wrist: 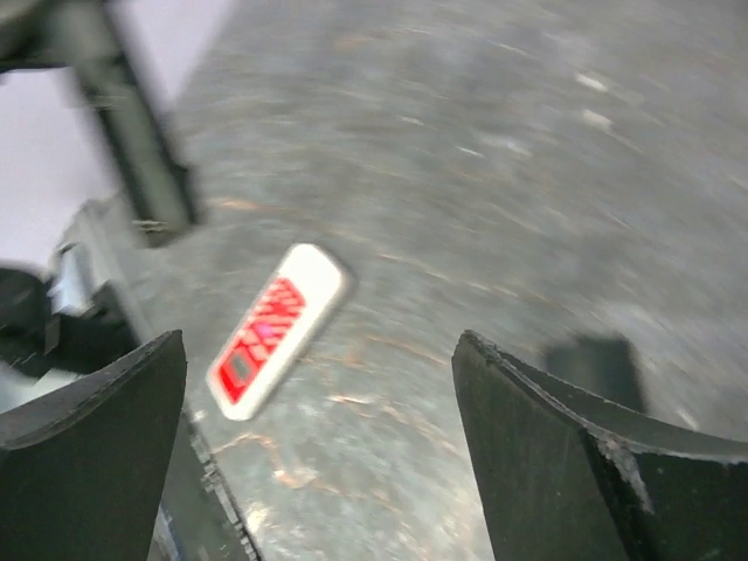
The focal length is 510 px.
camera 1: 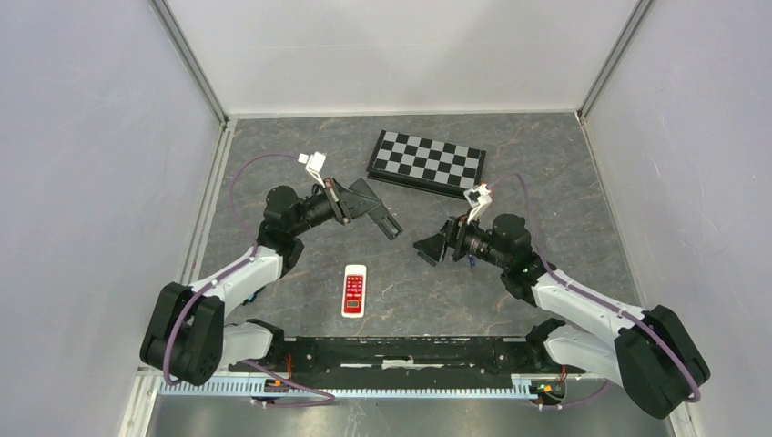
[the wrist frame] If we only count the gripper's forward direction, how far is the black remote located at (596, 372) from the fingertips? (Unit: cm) 3.2cm.
